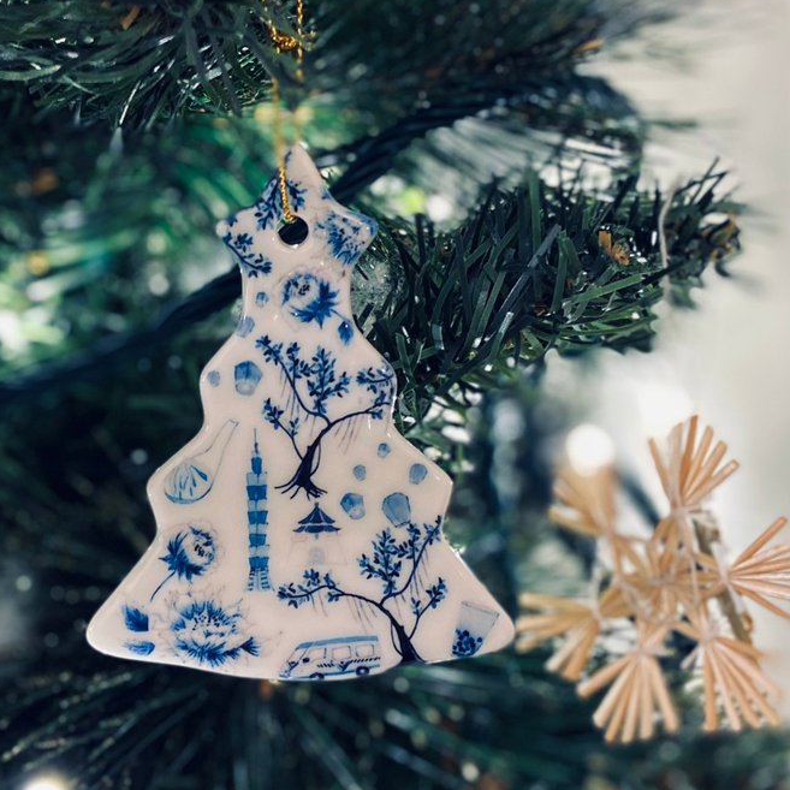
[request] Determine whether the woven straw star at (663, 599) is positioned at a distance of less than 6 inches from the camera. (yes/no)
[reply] no
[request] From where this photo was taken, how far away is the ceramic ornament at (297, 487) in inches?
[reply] 10.4
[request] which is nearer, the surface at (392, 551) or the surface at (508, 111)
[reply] surface at (392, 551)
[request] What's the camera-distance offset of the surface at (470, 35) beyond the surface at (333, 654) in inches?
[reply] 2.4
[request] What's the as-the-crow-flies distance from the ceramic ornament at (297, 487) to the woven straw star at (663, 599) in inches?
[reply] 3.0
